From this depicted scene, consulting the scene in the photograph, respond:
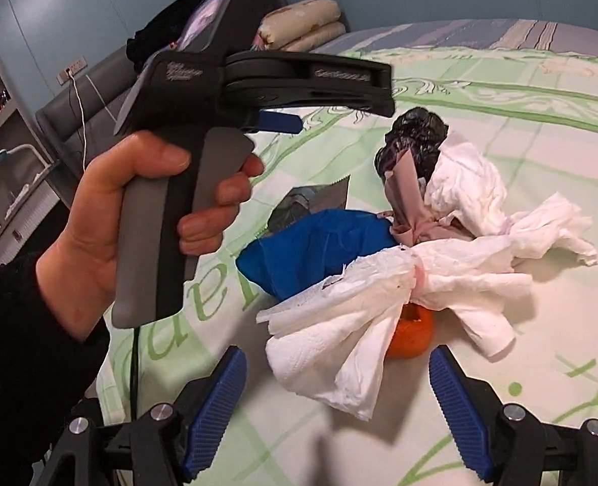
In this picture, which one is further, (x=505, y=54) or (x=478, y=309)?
(x=505, y=54)

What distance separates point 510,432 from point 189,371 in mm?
229

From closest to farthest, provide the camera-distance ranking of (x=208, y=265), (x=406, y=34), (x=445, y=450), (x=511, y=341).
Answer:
(x=445, y=450)
(x=511, y=341)
(x=208, y=265)
(x=406, y=34)

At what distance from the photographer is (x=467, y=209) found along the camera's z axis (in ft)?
0.56

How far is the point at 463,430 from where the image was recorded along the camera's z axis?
70mm

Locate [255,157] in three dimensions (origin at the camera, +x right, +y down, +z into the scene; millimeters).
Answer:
(-27, -51, 182)

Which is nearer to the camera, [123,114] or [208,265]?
[123,114]

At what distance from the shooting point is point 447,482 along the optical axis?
0.327 feet

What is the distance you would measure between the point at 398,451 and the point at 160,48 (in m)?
1.63

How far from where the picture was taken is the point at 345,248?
0.637 ft

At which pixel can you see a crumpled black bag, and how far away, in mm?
[413, 139], 251 mm

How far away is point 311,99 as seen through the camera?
149mm

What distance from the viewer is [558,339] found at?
0.390ft

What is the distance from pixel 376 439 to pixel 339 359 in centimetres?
5.3

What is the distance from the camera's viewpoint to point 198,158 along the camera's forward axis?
15.2cm

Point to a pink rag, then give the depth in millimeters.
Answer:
(405, 194), 196 millimeters

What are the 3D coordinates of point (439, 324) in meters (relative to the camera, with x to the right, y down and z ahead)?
(0.082, 0.047, 0.164)

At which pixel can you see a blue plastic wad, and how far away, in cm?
(318, 250), 19.2 cm

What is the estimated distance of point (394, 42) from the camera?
984 millimetres

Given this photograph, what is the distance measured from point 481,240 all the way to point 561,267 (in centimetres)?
7.1
